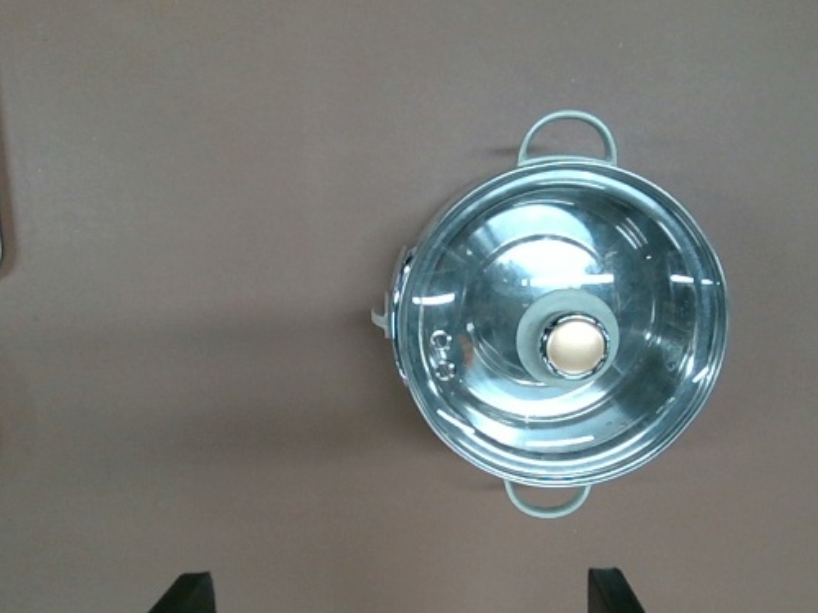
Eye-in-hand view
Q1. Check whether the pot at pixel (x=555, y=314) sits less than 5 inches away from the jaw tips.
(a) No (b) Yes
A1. a

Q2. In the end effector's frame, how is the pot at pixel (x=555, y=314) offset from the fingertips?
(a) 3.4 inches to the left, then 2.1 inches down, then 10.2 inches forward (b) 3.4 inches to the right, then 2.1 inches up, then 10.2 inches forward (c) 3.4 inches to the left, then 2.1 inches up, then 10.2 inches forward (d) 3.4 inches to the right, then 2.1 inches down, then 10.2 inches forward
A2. b

